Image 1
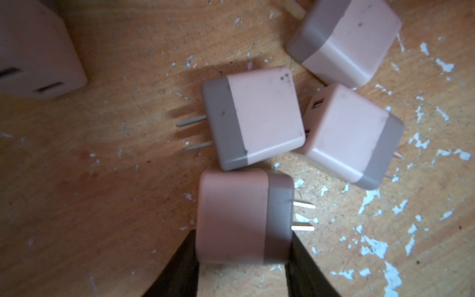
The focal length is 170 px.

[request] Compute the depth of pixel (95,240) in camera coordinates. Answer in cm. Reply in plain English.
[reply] 9.4 centimeters, roughly.
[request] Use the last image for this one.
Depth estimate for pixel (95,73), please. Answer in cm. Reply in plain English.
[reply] Depth: 9.1 centimeters.
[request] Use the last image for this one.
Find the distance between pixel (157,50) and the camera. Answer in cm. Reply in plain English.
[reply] Roughly 9.5 centimeters from the viewpoint.
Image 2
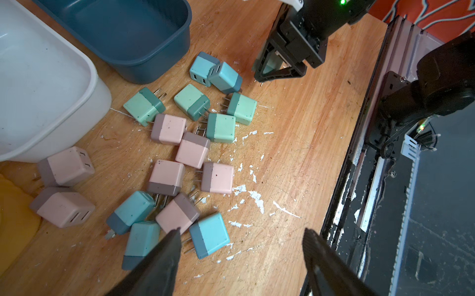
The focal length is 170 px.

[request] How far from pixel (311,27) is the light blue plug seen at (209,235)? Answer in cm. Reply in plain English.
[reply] Estimated: 27.8 centimeters.
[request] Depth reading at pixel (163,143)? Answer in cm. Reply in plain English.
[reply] Pixel (163,143) sits about 26.3 centimeters away.
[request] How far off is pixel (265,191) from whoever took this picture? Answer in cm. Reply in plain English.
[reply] Its depth is about 27.5 centimeters.
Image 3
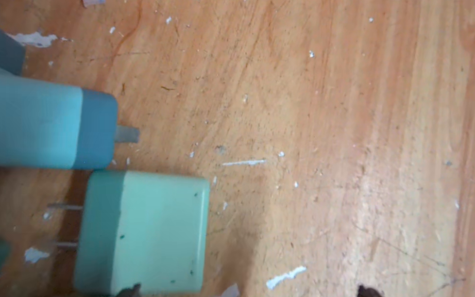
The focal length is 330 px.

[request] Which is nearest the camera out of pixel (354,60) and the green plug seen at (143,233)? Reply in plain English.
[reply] The closer one is the green plug seen at (143,233).
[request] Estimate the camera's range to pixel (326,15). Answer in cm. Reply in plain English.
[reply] Approximately 17.0 centimeters.
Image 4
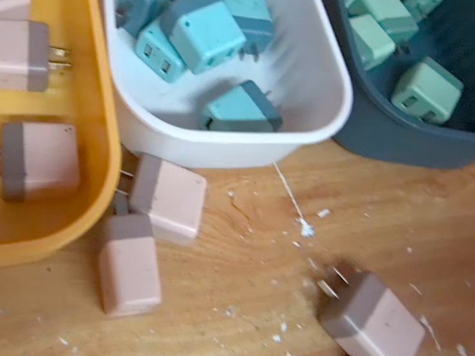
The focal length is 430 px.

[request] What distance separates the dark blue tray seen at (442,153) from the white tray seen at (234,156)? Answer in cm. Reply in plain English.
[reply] ~16.4 centimeters
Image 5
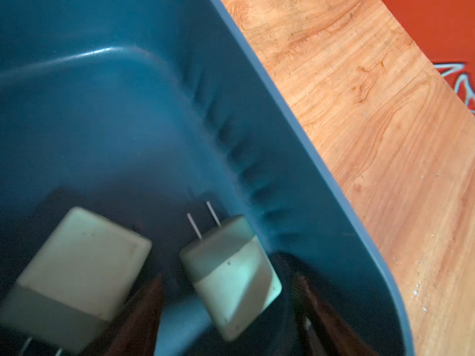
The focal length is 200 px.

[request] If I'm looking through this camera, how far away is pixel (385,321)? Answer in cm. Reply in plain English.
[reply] It's roughly 9.7 centimeters from the lens.
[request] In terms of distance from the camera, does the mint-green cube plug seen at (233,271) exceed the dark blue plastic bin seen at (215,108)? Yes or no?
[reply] No
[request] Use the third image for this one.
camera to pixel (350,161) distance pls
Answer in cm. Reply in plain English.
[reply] It's about 16.2 centimeters away.
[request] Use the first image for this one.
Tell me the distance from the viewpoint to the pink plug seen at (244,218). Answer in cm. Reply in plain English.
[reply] Around 7.8 centimeters.
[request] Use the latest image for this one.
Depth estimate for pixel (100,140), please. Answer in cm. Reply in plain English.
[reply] Its depth is about 11.6 centimeters.
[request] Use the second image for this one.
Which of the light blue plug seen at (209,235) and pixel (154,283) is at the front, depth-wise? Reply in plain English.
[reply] Should be pixel (154,283).
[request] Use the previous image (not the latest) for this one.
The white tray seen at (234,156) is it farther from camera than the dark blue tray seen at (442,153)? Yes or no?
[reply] No
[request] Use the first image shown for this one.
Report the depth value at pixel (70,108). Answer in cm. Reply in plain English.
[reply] Around 9.0 centimeters.
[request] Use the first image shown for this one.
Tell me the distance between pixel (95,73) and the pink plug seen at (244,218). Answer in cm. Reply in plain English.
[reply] They're about 10.7 centimeters apart.
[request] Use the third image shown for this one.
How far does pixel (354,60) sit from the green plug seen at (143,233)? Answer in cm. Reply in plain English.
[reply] Approximately 12.9 centimeters.
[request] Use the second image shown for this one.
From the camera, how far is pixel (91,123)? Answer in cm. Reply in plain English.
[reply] Roughly 24.8 centimeters from the viewpoint.
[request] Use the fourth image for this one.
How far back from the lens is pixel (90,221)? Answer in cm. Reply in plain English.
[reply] 19.6 centimeters from the camera.
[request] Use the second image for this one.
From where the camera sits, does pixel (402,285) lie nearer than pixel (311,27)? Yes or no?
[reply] No
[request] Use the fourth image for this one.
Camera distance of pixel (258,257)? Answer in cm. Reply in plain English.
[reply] Depth: 30.4 centimeters.
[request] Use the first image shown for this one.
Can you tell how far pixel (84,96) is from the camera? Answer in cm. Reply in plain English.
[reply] About 9.1 centimeters from the camera.
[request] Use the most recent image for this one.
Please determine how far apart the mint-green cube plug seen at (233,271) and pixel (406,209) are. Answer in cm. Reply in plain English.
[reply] Roughly 19.7 centimeters.
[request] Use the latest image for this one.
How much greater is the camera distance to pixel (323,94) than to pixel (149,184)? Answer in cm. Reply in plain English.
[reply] I'd say 8.2 centimeters.
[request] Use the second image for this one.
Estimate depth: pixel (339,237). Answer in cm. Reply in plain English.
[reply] It's roughly 27.4 centimeters from the lens.
